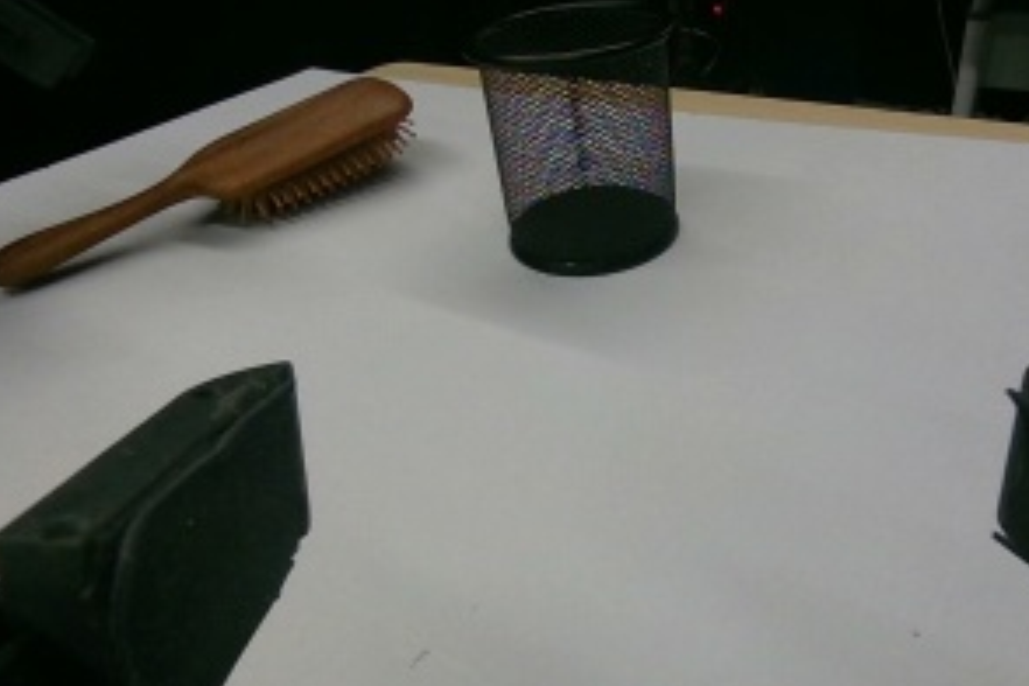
**Question:** What's the as-the-crow-flies distance from the cup at x=572, y=57 to the brush handle at x=40, y=250? Answer in centimeters. Leave out the unit.
**Answer:** 30

**Question:** I'm about to grab the cup. How wide is it? Answer in centimeters. Leave out the unit.
**Answer:** 8

**Question:** Give an estimate of the overall length of the cup. Answer in centimeters. Leave out the unit.
**Answer:** 12

